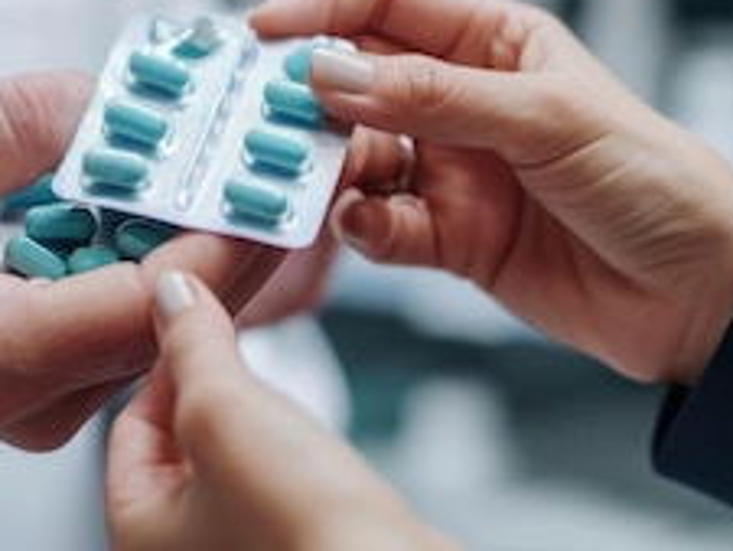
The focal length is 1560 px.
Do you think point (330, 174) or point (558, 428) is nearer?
point (330, 174)

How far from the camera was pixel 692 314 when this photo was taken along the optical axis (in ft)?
2.24

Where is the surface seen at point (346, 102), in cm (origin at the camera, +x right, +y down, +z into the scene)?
(-1, -7, 61)

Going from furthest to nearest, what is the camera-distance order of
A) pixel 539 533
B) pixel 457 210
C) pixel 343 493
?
pixel 539 533 → pixel 457 210 → pixel 343 493

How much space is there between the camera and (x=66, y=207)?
0.60 meters

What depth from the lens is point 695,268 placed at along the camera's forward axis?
2.20 feet

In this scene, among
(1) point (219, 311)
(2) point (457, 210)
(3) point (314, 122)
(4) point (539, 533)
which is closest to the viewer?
(1) point (219, 311)

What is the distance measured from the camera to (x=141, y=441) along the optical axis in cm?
55

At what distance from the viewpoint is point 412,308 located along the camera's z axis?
1.34m

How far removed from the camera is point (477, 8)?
0.71m

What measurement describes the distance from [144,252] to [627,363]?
0.79 feet

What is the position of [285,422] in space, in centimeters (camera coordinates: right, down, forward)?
(-2, 4, 46)

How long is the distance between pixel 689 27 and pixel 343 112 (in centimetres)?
90

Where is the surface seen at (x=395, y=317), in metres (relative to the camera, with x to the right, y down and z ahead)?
(0.03, 0.05, 1.78)

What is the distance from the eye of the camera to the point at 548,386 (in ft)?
5.39

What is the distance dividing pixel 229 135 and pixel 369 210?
0.13m

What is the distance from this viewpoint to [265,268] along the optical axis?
2.02ft

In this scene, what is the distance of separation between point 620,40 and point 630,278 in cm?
67

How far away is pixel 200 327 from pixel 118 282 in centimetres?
5

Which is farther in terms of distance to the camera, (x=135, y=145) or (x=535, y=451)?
(x=535, y=451)

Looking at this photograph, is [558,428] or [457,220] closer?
[457,220]

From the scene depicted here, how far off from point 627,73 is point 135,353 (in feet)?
2.79

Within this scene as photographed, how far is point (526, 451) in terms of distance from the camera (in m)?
1.55
